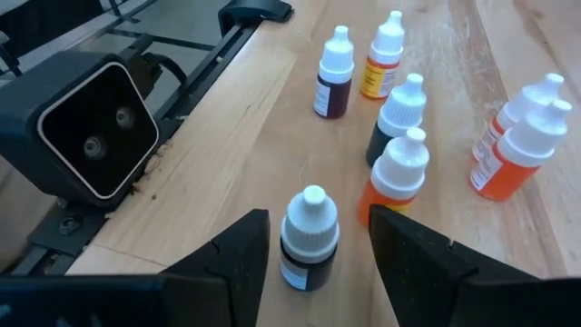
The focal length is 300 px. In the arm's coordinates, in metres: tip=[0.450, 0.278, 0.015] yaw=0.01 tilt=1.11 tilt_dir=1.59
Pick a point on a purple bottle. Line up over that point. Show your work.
Purple bottle: at (309, 238)
Where the gripper would land: (318, 235)
Gap right in the picture ~ -0.006 m
Gap up in the picture ~ -0.022 m
Picture right, in the arm's axes = (cos(yaw), sin(yaw)) = (cos(0.01), sin(0.01)) = (1.000, 0.010)
Picture up, in the arm's axes = (-sin(yaw), cos(yaw)) = (-0.010, 1.000)
Move = gap right * picture right + gap up * picture up = -0.006 * (1.000, 0.010) + (-0.022) * (-0.010, 1.000) = (-0.006, -0.022) m
Target = tip + move = (0.450, 0.278) + (-0.006, -0.022) = (0.444, 0.256) m
Distance to move = sqrt((-0.006)**2 + (-0.022)**2) = 0.023 m
Lined up before moving (within 0.02 m)? 0.023 >= 0.02, so no
